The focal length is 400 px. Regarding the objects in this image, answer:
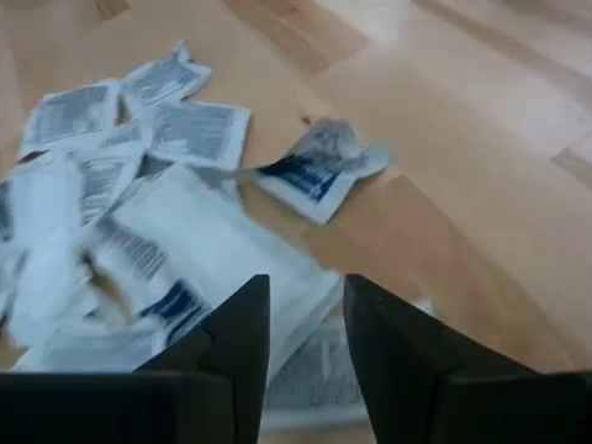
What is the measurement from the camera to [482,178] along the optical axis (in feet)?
0.480

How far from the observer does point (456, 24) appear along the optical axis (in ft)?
0.650

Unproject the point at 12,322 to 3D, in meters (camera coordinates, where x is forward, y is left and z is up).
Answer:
(0.135, 0.101, -0.036)

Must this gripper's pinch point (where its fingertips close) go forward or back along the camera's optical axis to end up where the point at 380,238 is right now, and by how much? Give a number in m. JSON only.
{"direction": "forward", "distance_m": 0.029}

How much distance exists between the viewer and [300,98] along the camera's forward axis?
188 millimetres

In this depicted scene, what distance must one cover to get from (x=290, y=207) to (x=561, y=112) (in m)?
0.109

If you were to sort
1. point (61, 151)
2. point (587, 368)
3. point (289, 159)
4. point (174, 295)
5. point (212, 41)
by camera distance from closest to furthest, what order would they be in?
point (587, 368)
point (174, 295)
point (289, 159)
point (61, 151)
point (212, 41)

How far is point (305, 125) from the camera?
6.97 inches

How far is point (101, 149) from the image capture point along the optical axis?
7.05 inches

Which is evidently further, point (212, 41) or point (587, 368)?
point (212, 41)

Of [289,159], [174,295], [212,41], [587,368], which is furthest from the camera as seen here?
[212,41]

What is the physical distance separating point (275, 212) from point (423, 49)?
111 mm

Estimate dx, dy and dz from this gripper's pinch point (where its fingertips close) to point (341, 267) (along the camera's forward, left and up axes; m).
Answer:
(0.026, -0.011, 0.005)

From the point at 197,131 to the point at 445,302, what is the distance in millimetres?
121

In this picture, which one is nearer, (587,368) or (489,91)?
(587,368)

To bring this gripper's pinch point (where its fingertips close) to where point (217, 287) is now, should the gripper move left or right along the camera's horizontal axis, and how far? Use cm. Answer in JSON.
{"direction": "left", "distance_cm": 3.0}

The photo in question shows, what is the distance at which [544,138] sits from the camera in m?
0.151

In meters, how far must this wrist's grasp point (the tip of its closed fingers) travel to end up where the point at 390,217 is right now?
0.049

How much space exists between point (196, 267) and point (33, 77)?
0.661 ft

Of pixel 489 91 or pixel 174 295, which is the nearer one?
pixel 174 295

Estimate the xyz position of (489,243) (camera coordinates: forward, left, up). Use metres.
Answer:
(0.132, -0.062, -0.007)

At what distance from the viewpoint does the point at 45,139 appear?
20.0 centimetres

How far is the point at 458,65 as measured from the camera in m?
0.181

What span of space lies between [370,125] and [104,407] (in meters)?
0.155

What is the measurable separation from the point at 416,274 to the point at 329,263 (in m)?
0.028

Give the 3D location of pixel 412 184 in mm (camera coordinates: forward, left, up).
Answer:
(150, -43, 14)

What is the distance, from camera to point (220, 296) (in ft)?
0.422
